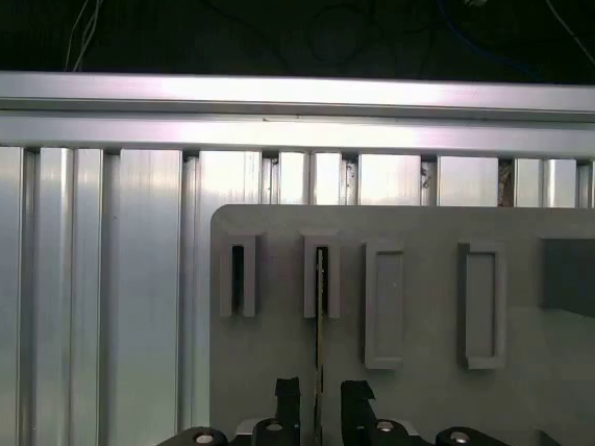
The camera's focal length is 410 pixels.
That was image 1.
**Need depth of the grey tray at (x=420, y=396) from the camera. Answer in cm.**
~19.7 cm

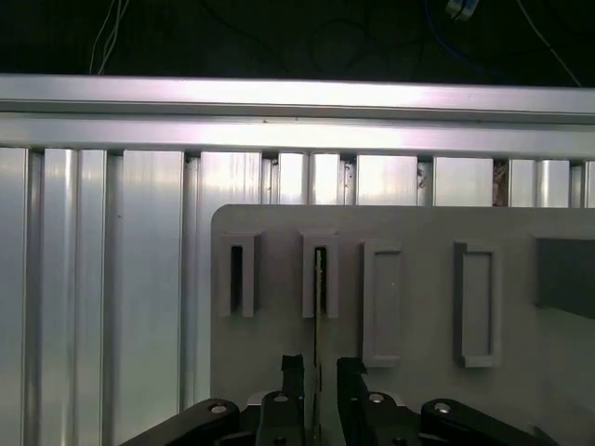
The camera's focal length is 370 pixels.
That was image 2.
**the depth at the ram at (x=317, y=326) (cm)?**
~16.5 cm

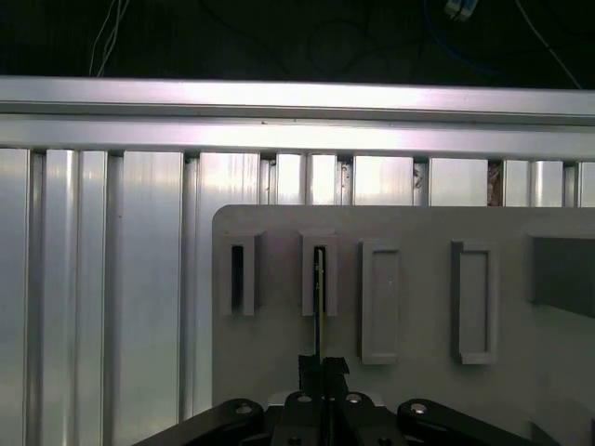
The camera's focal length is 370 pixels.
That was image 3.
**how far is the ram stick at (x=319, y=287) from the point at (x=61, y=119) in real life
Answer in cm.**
~15.9 cm

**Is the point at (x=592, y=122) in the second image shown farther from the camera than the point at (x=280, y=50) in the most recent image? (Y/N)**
N

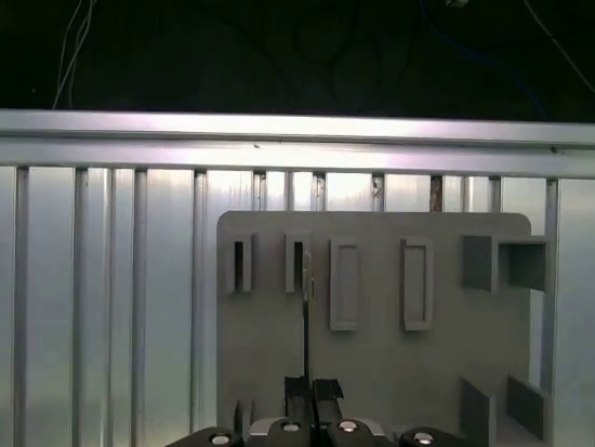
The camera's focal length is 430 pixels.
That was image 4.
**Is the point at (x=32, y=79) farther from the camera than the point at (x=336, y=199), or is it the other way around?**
the point at (x=32, y=79)

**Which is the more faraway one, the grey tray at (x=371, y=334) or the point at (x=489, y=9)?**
the point at (x=489, y=9)

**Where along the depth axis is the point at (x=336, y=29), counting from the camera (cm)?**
~111.4 cm

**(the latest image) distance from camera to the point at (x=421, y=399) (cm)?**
~28.2 cm

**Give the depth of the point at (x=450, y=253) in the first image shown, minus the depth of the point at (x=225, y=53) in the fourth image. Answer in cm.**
-90.1 cm

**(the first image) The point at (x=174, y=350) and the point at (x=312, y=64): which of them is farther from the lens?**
the point at (x=312, y=64)

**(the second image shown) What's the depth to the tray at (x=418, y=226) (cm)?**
~18.1 cm

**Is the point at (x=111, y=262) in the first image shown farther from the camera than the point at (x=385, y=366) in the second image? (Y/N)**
Y

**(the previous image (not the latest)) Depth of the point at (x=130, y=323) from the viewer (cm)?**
~19.1 cm

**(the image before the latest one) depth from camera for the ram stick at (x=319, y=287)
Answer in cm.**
~16.3 cm

